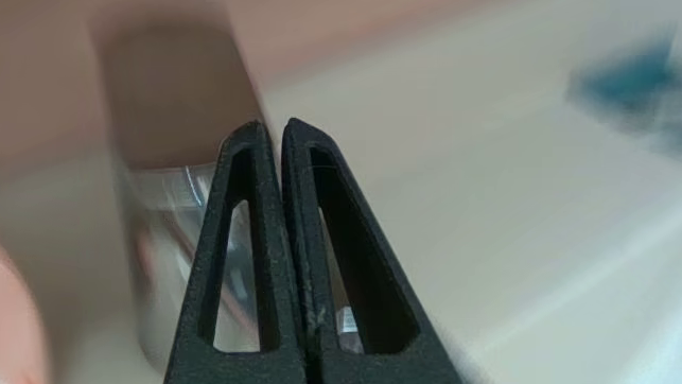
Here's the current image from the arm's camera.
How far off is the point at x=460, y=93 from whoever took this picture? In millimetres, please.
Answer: ~403 mm.
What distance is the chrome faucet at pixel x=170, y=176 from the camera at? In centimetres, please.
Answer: ~16.5 cm.
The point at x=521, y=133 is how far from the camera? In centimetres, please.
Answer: ~43.2 cm.
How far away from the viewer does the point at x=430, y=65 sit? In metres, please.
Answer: ~0.373 m.
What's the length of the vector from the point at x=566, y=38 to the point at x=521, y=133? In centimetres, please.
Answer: ~6.2 cm.
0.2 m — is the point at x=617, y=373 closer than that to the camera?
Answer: Nope.
